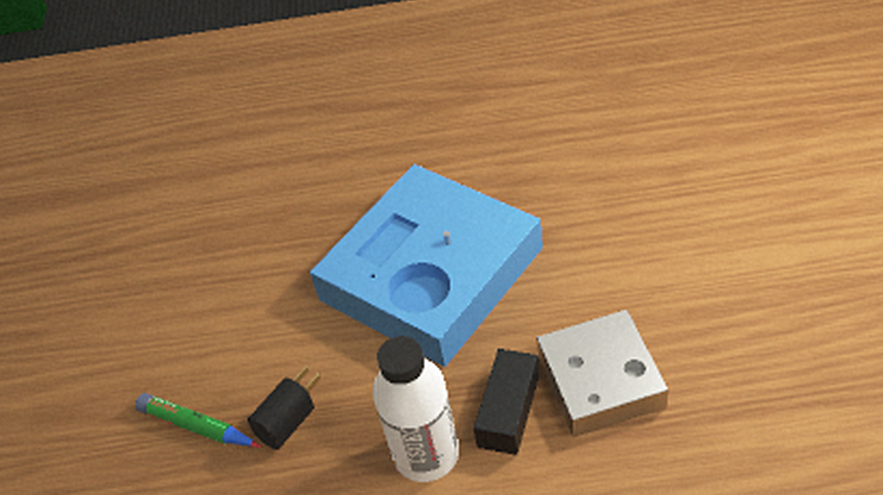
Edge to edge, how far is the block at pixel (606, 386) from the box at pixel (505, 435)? 0.5 cm.
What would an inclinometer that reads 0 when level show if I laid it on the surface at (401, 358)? 1 deg.
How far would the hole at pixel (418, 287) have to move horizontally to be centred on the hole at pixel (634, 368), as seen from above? 18.4 cm.
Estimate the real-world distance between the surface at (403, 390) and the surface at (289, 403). 13.4 cm.
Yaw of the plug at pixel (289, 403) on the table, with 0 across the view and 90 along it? 54 deg.
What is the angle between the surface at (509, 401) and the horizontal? 1 deg.
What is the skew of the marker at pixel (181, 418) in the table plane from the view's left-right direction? 25 deg.
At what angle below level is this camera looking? 48 deg.
